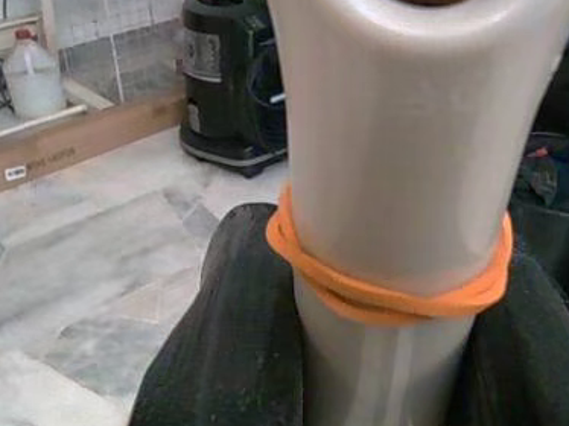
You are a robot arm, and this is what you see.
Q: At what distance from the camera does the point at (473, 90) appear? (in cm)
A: 6 cm
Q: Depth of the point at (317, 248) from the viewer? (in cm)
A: 6 cm
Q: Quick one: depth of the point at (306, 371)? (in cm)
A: 7 cm
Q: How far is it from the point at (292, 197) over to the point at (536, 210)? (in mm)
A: 989 mm
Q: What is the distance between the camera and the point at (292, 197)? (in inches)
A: 3 in
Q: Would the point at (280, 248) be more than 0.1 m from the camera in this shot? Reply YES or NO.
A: NO
